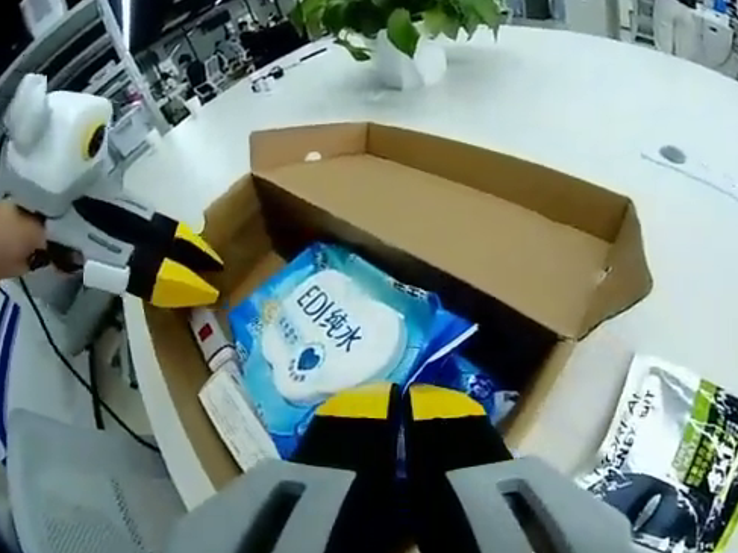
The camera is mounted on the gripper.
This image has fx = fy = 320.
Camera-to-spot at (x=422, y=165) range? Seen from the camera, the spot at (x=422, y=165) lies at a depth of 31.1 centimeters.
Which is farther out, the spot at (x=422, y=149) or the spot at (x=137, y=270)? Of the spot at (x=422, y=149) and the spot at (x=137, y=270), the more remote from the camera is the spot at (x=422, y=149).
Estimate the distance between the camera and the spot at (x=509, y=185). The spot at (x=509, y=185) lies at roughly 24.8 centimeters from the camera.
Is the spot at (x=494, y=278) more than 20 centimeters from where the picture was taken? No.
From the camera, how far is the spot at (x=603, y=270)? Measured from the camera, the spot at (x=603, y=270) is 15.6 centimeters away.
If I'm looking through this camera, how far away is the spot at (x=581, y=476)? Seen from the camera, the spot at (x=581, y=476) lies at a depth of 13.1 centimeters.
